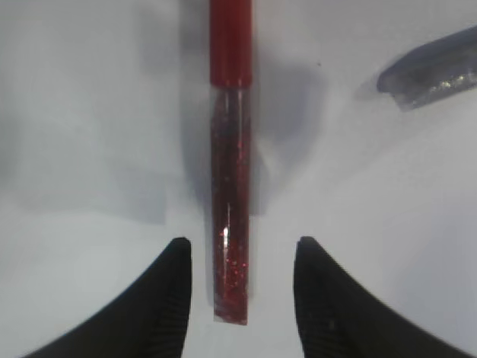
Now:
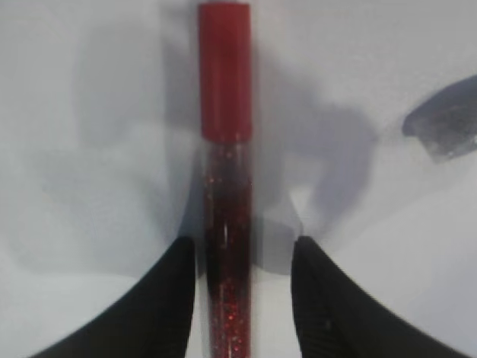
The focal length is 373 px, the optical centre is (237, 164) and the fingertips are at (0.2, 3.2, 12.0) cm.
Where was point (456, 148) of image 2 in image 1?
[418, 98]
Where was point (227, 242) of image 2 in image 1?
[231, 176]
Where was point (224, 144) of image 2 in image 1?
[229, 90]
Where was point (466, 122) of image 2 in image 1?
[427, 76]
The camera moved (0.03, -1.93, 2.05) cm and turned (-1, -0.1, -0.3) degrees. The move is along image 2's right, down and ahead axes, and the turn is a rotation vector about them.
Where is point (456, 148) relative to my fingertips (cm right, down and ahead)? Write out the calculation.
Match in image 1: (418, 98)
Lens distortion: small
Without the rotation = (418, 98) rotated by (1, 0.1, 0.3) degrees = (420, 92)
Disparity in y = 92 - 148 = -56 px
Pixels from centre = 92 - 164 = -72 px
Depth = (focal length * move down - pixels from centre * move ahead) / disparity = (373 * (-1.93) - (-72) * 2.05) / (-56) = (-719.89 - (-147.6)) / (-56) = -572.29 / (-56) = 10.2 cm
Right of the camera = (x - centre x) * depth / focal length = (456 - 237) * 10.2 / 373 = 6.0 cm
Down from the camera = (y - centre y) * depth / focal length = (148 - 164) * 10.2 / 373 = -0.4 cm
From the fingertips = (right, down, depth) - fingertips = (6.0, -0.4, 10.2) - (0.2, 3.2, 12.0) = (5.8, -3.6, -1.8) cm
Between the fingers? no
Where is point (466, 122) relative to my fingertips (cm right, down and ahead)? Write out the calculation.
Match in image 1: (427, 76)
Lens distortion: small
Without the rotation = (427, 76) rotated by (1, 0.1, 0.3) degrees = (429, 70)
Disparity in y = 70 - 122 = -52 px
Pixels from centre = 70 - 164 = -94 px
Depth = (focal length * move down - pixels from centre * move ahead) / disparity = (373 * (-1.93) - (-94) * 2.05) / (-52) = (-719.89 - (-192.7)) / (-52) = -527.19 / (-52) = 10.1 cm
Right of the camera = (x - centre x) * depth / focal length = (466 - 237) * 10.1 / 373 = 6.2 cm
Down from the camera = (y - centre y) * depth / focal length = (122 - 164) * 10.1 / 373 = -1.1 cm
From the fingertips = (right, down, depth) - fingertips = (6.2, -1.1, 10.1) - (0.2, 3.2, 12.0) = (6.0, -4.3, -1.9) cm
Between the fingers? no
